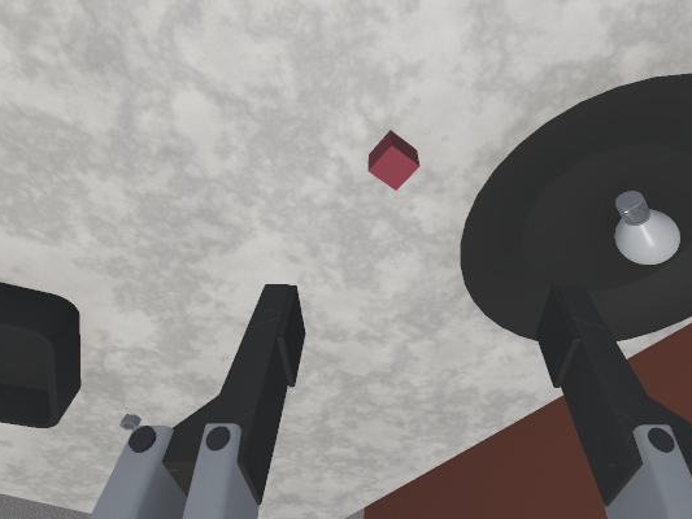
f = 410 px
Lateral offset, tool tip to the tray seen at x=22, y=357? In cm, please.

34.4 to the left

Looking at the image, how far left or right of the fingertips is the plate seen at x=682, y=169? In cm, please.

19.0 to the right

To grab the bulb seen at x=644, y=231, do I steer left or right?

right

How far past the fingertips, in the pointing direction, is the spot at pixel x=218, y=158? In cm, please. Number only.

15.5

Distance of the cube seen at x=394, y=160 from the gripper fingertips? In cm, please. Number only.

13.8

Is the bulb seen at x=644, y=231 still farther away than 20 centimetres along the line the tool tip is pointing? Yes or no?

No

